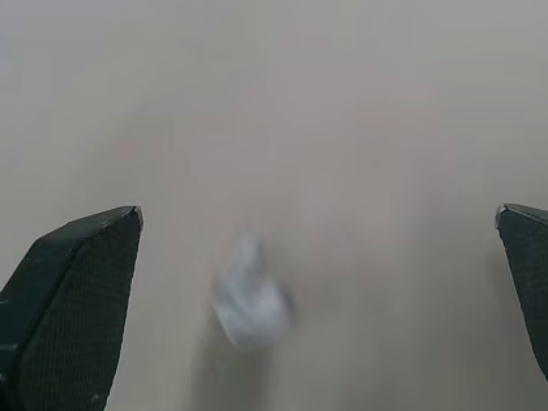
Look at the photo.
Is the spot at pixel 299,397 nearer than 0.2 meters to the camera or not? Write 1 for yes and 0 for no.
1
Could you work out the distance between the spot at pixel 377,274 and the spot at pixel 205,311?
Estimated: 0.046 meters.
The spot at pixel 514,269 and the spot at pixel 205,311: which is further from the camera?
The farther one is the spot at pixel 205,311.
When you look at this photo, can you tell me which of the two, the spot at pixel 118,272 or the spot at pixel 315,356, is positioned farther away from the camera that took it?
I think the spot at pixel 315,356.
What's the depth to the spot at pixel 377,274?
I'd say 0.136 meters.
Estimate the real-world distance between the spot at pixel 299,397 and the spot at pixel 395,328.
0.029 meters
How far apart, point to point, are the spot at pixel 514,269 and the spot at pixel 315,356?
Around 0.053 meters, point to point.
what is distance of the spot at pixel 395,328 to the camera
Close to 0.127 meters.
